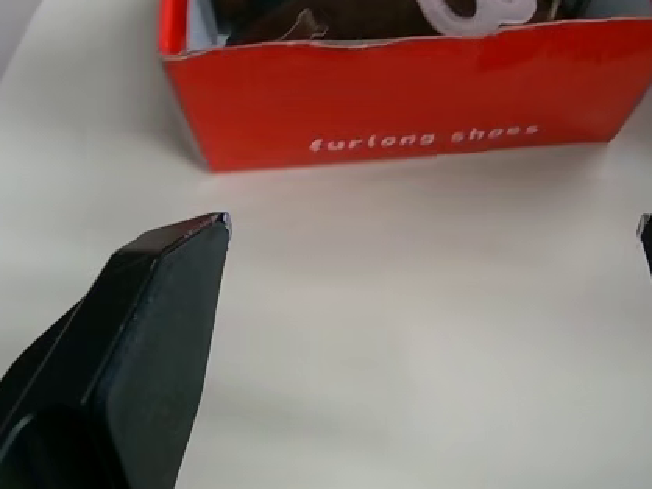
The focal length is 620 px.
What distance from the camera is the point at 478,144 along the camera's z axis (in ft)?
0.886

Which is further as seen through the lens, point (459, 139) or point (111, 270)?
point (459, 139)

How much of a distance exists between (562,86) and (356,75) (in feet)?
0.276

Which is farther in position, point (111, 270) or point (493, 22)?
point (493, 22)

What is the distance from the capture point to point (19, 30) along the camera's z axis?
1.098 ft

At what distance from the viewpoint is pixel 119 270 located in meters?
0.078

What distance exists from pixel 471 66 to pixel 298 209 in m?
0.098

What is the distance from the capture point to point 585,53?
0.215 metres

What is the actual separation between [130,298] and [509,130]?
22.2cm

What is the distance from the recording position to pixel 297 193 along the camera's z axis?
275mm

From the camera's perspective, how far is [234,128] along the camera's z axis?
0.246 meters

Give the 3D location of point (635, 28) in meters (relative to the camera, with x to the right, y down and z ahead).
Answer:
(0.110, -0.077, 0.204)

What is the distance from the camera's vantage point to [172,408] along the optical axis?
78 mm

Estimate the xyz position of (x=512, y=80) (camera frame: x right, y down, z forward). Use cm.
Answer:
(7.2, -6.3, 22.7)

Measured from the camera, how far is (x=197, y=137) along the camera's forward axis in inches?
9.99

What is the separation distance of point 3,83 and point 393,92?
8.21 inches

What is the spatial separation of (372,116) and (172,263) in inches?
7.01

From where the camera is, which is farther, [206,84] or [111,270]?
[206,84]

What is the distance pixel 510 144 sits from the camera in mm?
272

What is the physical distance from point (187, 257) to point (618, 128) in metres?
0.242

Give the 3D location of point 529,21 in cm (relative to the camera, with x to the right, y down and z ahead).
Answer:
(8.7, -9.6, 24.9)
